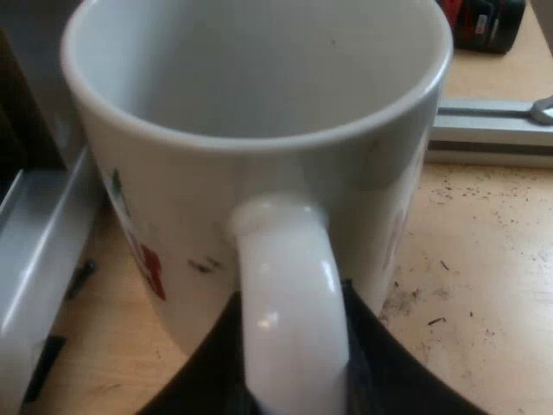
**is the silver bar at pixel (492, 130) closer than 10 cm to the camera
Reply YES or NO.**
NO.

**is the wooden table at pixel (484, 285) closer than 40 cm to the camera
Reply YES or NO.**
YES.

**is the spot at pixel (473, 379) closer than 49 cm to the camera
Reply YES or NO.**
YES.

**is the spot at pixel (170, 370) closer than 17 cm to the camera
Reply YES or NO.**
NO.

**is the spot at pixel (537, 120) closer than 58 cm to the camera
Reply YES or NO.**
YES.

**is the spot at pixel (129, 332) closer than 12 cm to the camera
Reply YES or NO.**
NO.

